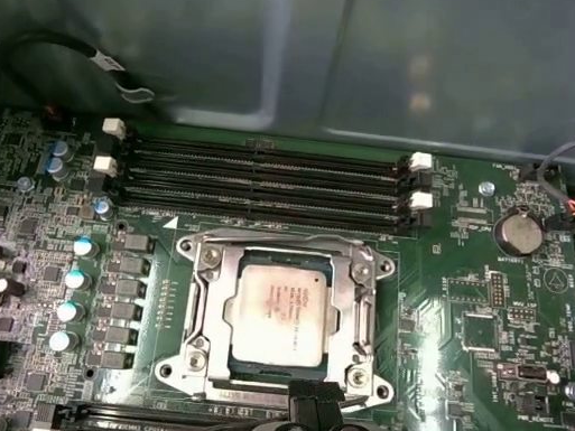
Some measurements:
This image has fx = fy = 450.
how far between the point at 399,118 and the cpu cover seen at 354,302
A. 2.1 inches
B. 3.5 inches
B. 3.5 inches
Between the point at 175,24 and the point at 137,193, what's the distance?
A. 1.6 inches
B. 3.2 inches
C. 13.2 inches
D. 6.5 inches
B. 3.2 inches
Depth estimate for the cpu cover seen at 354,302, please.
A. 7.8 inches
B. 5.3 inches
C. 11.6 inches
A. 7.8 inches
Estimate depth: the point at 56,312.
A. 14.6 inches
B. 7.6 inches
B. 7.6 inches
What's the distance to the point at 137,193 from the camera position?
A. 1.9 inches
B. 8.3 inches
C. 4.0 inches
B. 8.3 inches
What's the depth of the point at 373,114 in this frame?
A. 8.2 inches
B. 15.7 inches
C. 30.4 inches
A. 8.2 inches
